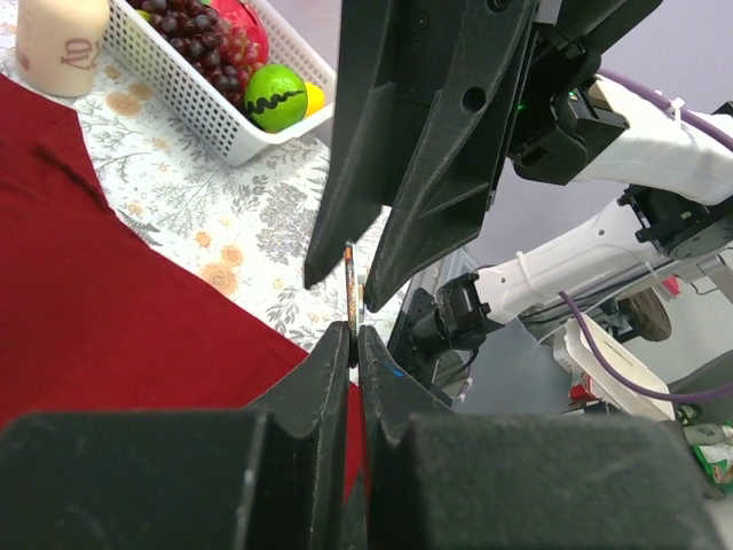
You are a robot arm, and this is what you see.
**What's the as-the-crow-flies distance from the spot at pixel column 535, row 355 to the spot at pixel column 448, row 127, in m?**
Best guess: 0.800 m.

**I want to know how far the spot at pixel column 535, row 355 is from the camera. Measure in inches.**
It's roughly 34.1 in from the lens.

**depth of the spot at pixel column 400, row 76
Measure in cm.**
Somewhere near 17.9 cm.

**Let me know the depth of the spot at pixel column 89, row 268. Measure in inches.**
Looks like 17.3 in.

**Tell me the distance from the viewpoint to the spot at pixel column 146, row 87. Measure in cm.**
Its depth is about 60.4 cm.

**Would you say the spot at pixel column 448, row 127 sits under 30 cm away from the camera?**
yes

